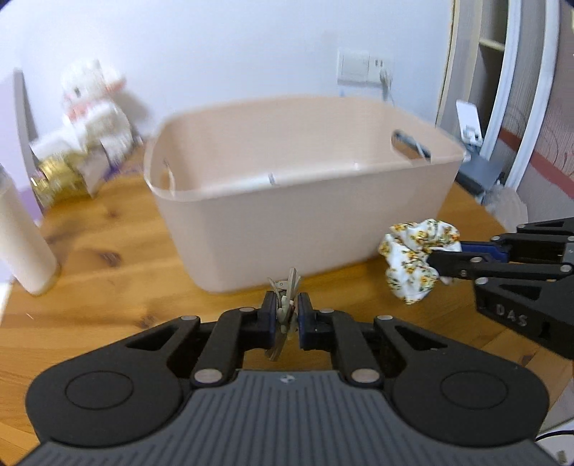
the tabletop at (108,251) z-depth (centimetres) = 27.3
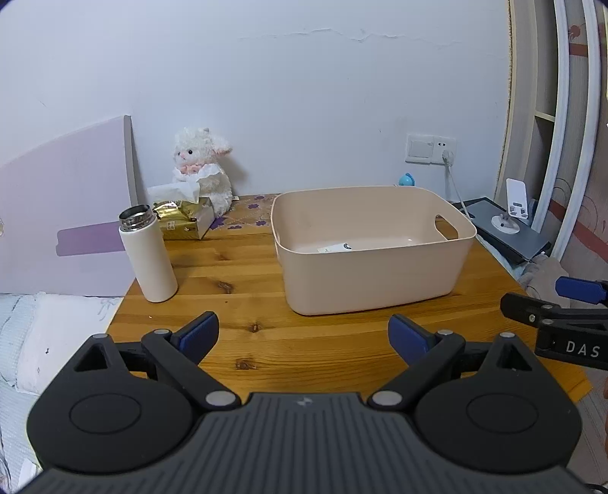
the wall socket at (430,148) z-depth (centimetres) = 76.4
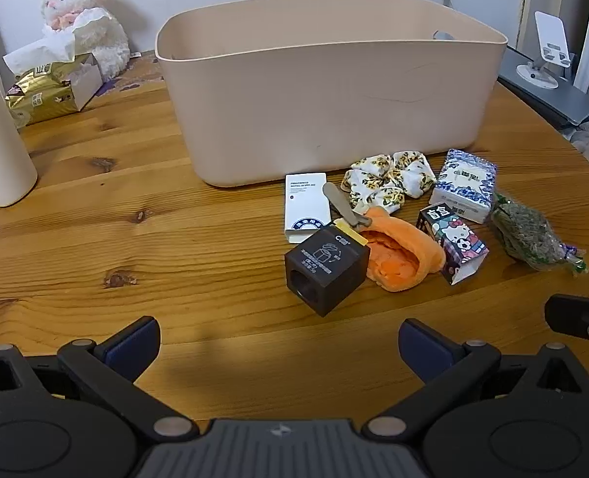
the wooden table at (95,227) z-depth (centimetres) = 27.5
